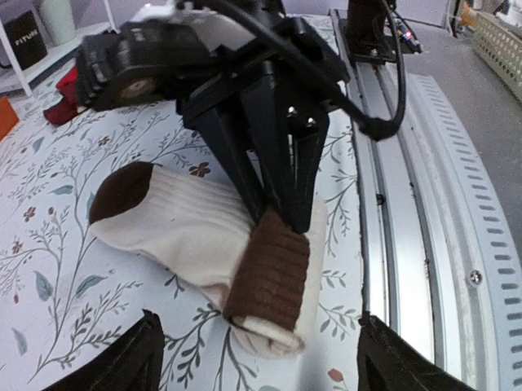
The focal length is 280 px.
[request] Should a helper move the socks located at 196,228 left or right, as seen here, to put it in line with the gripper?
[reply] Right
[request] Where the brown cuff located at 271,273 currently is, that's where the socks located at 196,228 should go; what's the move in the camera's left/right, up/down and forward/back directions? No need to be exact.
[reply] Right by 0.04m, down by 0.01m, back by 0.04m
